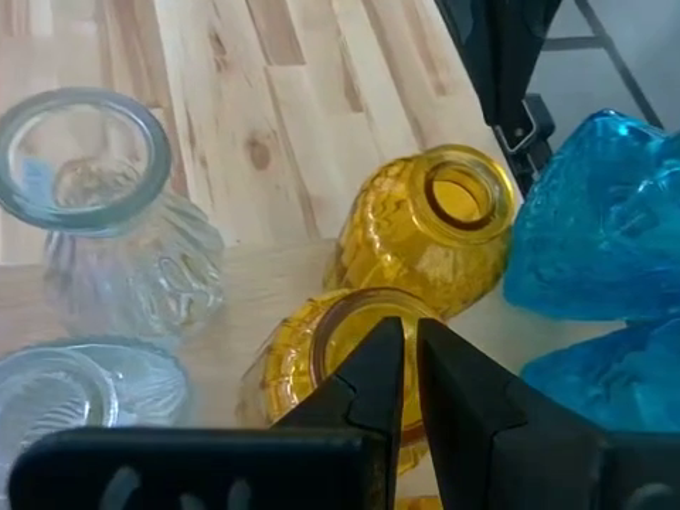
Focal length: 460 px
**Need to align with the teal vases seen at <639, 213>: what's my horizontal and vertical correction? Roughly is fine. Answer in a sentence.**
Correction is 9 centimetres right and 1 centimetre up.

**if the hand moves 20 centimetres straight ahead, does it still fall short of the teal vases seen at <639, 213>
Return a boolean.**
false

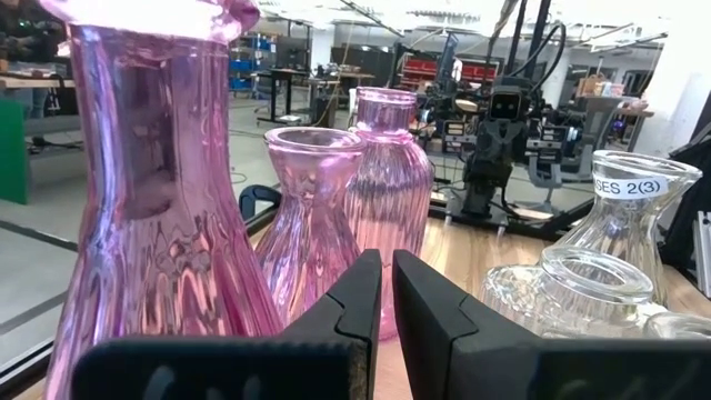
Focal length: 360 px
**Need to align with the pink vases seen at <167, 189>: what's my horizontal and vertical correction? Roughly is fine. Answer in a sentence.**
Correction is 4 centimetres left and 4 centimetres up.

